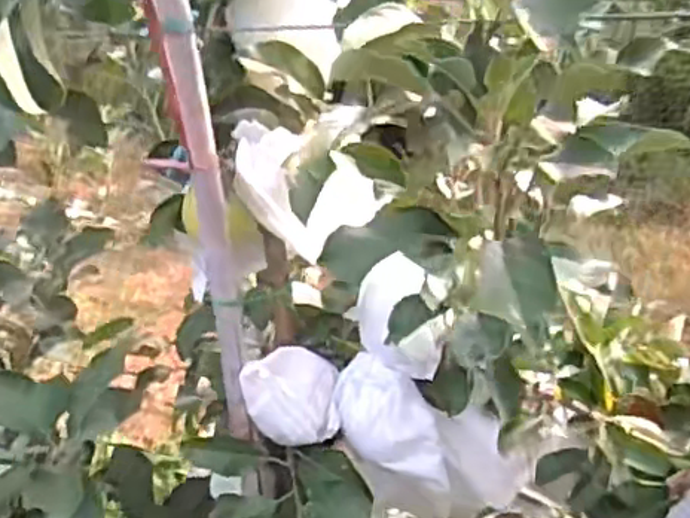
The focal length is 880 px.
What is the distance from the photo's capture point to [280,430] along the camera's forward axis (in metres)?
0.778

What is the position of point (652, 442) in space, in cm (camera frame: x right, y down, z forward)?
(24.5, 14.7, 71.7)

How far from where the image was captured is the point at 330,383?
2.604 feet

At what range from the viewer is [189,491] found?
101.0 cm

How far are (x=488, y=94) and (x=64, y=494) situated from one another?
0.501 m

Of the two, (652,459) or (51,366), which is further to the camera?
(51,366)

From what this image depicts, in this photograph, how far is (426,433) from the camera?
2.471 ft

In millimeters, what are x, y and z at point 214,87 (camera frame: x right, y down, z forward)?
(-117, -154, 791)

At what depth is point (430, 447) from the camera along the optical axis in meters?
0.762

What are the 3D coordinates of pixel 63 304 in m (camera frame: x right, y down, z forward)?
(-0.310, 0.050, 0.960)

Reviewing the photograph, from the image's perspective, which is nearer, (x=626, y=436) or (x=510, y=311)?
(x=510, y=311)

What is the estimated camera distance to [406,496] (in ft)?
3.288

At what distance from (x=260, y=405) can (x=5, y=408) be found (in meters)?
0.239

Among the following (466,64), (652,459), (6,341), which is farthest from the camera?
(6,341)

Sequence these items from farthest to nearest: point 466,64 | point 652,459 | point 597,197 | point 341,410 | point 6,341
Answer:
1. point 6,341
2. point 597,197
3. point 341,410
4. point 652,459
5. point 466,64

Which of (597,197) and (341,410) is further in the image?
(597,197)

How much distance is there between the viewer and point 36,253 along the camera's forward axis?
0.952m

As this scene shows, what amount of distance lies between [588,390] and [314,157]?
295 mm

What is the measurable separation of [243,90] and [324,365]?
0.847 ft

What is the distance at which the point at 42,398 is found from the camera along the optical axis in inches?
32.37

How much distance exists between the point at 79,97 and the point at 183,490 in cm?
45.5

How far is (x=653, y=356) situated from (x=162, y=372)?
576mm

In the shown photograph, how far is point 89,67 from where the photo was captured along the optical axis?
33.68 inches
